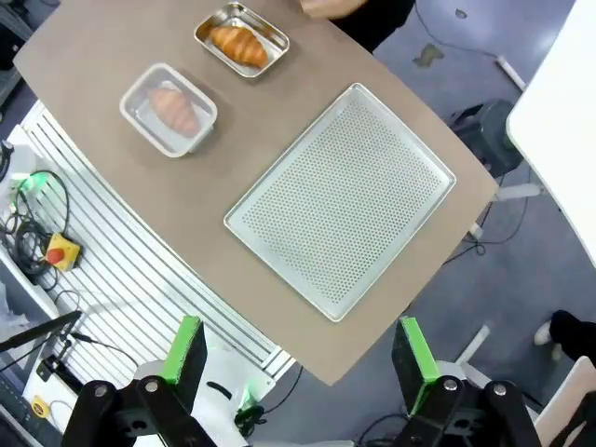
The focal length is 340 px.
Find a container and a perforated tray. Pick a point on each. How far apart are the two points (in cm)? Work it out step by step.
Container: at (137, 109), depth ~ 62.5 cm
Perforated tray: at (336, 209), depth ~ 66.7 cm
Gap across the image ~ 46.7 cm
Depth gap = 66.7 - 62.5 = 4.2 cm
Distance = sqrt(gap across the image**2 + depth gap**2) = sqrt(46.7**2 + 4.2**2) = 46.9 cm
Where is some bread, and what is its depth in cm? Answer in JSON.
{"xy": [172, 107], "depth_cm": 63.6}
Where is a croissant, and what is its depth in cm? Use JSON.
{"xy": [238, 44], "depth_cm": 60.8}
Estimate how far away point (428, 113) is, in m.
0.68
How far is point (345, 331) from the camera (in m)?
0.67
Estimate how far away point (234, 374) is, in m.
0.71
